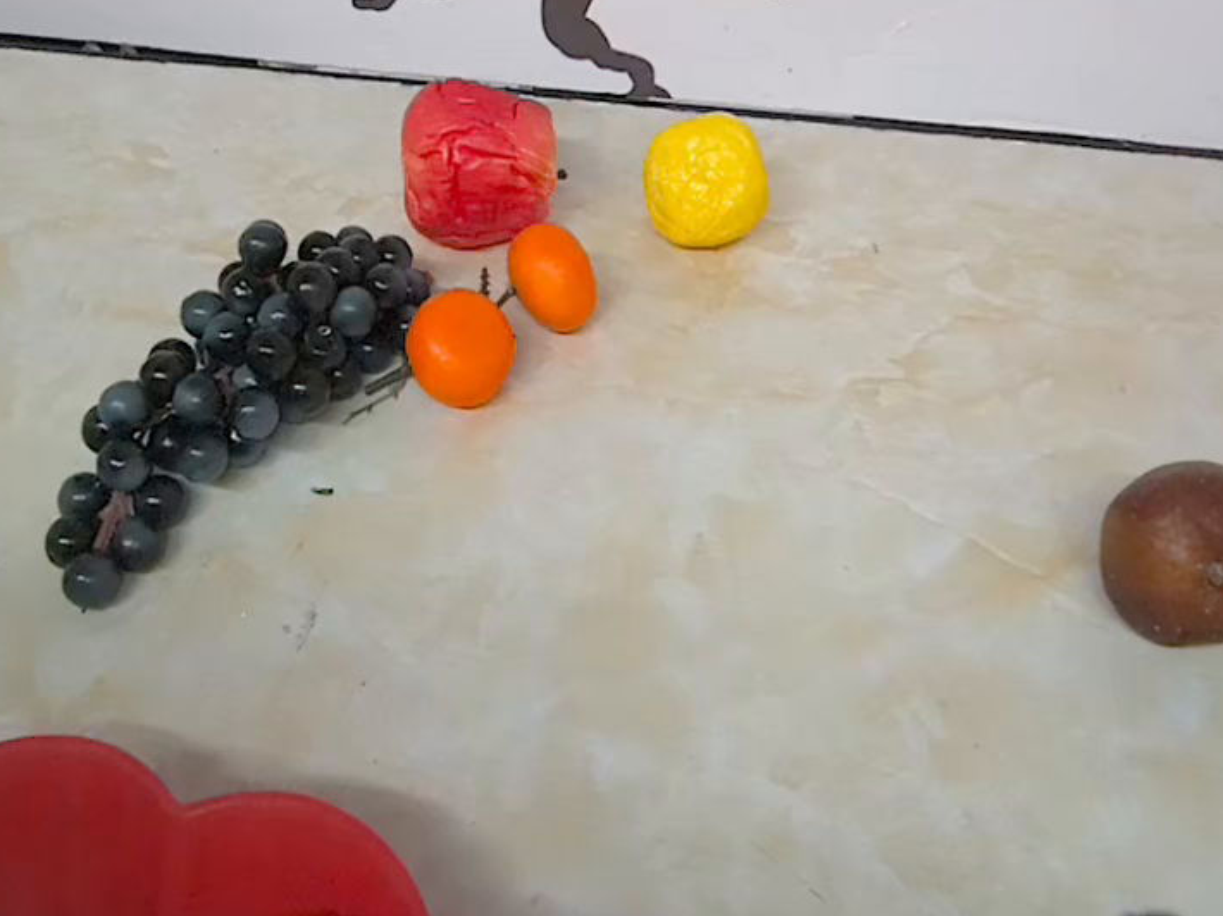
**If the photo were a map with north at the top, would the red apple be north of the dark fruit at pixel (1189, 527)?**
Yes.

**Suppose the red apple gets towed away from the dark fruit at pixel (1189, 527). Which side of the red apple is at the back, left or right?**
Right.

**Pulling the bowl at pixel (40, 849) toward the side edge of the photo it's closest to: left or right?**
Left.

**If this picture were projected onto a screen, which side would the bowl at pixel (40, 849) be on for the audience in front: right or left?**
Left.

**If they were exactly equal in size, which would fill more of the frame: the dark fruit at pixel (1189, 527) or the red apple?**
The dark fruit.

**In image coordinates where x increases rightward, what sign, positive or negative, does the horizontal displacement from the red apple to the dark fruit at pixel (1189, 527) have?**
Positive.

